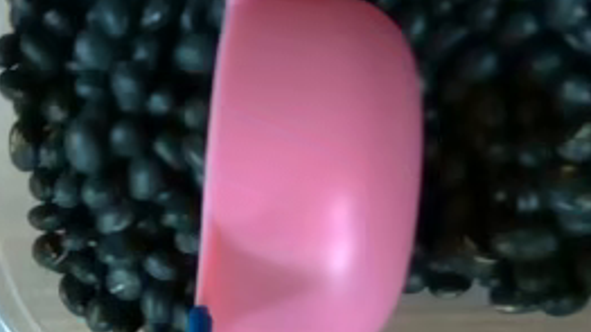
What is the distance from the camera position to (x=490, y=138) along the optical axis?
0.477ft

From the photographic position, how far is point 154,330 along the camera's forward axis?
0.156 meters

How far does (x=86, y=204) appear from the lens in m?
0.154

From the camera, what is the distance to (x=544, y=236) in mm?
146

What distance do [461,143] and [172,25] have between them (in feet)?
0.201

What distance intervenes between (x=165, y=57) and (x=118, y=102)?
14 mm

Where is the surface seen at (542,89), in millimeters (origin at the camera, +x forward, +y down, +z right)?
(142, -14, 45)

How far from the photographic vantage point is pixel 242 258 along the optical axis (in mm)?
119

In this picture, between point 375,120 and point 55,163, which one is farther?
point 55,163

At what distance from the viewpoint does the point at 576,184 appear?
0.142 meters

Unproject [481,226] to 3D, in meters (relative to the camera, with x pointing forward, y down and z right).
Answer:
(0.151, 0.012, 0.037)

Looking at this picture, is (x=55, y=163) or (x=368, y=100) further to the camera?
(x=55, y=163)

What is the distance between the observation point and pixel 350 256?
122mm

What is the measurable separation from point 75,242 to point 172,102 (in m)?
0.039

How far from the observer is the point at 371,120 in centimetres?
12.3

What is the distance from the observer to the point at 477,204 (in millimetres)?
152

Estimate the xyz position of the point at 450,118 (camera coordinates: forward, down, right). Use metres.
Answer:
(0.149, -0.009, 0.030)

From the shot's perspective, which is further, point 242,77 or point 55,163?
point 55,163

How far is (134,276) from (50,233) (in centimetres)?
2.2

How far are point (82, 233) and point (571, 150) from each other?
0.099m
